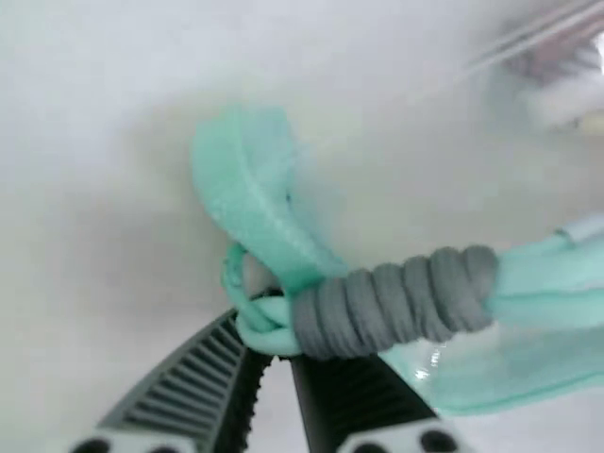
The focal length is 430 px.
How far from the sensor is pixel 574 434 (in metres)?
0.21

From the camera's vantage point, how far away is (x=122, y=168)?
0.434 feet

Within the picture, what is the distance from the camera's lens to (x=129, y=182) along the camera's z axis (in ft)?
0.44

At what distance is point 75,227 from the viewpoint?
141 mm

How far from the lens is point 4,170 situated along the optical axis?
12.9 centimetres

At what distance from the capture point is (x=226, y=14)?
0.12 m

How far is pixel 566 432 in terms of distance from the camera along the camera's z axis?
20.5 cm

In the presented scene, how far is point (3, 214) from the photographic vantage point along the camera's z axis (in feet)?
0.45
